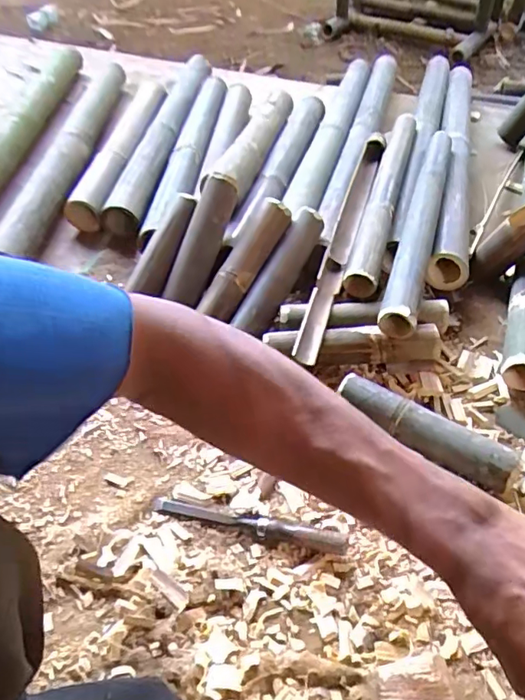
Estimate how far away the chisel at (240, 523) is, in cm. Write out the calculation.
Opposite edges: (153, 504), (348, 546)
Actual size ≈ 24.5 cm
Apparent size = sqrt((348 - 153)^2 + (546 - 504)^2) = 199 px
Focal length ≈ 510 px
Depth = focal length * actual size / apparent size = 510 * 24.5 / 199 = 62.8 cm
